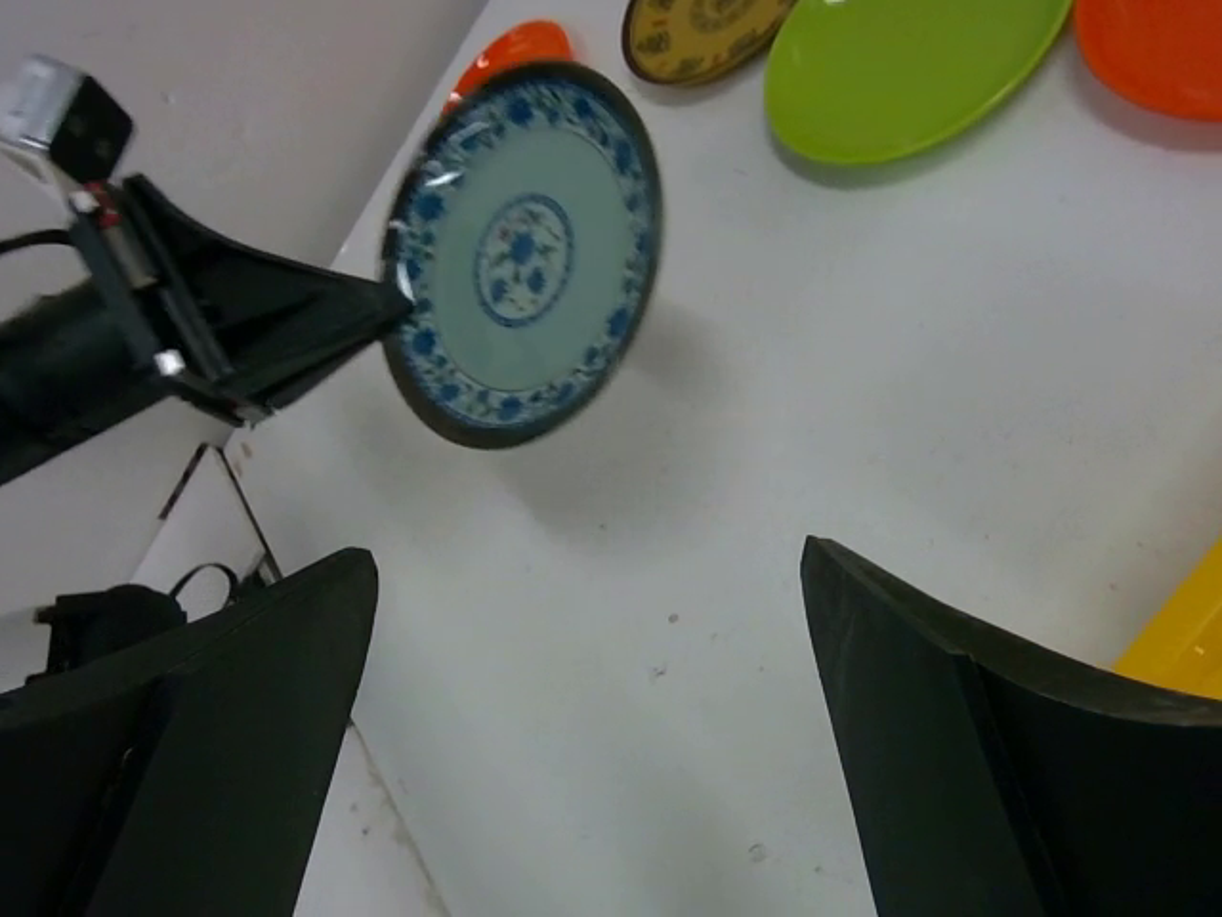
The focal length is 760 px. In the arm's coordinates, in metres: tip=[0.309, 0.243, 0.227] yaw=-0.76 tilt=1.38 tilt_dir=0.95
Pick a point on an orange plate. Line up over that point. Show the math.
Orange plate: at (1156, 48)
Spot straight below the gripper: (904, 693)
Gap right in the image ≈ 0.149 m
Gap up in the image ≈ 0.228 m
Image right, in the arm's axes = (cos(yaw), sin(yaw)) = (cos(-0.76), sin(-0.76)) = (0.725, -0.689)
Image up, in the arm's axes = (-sin(yaw), cos(yaw)) = (0.689, 0.725)
Move = gap right · image right + gap up · image up = 0.149 · (0.725, -0.689) + 0.228 · (0.689, 0.725) = (0.265, 0.063) m
Goal = tip + move = (0.309, 0.243) + (0.265, 0.063) = (0.574, 0.306) m
Length of the move = √(0.265² + 0.063²) = 0.272 m
Already lined up (within 0.02 m)? 0.272 ≥ 0.02, so no
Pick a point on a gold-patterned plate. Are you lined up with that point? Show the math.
Gold-patterned plate: at (680, 42)
Spot straight below the gripper: (904, 693)
Gap right in the image ≈ -0.060 m
Gap up in the image ≈ 0.410 m
Image right, in the arm's axes = (cos(yaw), sin(yaw)) = (cos(-0.76), sin(-0.76)) = (0.725, -0.689)
Image up, in the arm's axes = (-sin(yaw), cos(yaw)) = (0.689, 0.725)
Move = gap right · image right + gap up · image up = -0.060 · (0.725, -0.689) + 0.410 · (0.689, 0.725) = (0.239, 0.339) m
Goal = tip + move = (0.309, 0.243) + (0.239, 0.339) = (0.548, 0.582) m
Length of the move = √(0.239² + 0.339²) = 0.415 m
Lined up (within 0.02 m)? 0.415 ≥ 0.02, so no
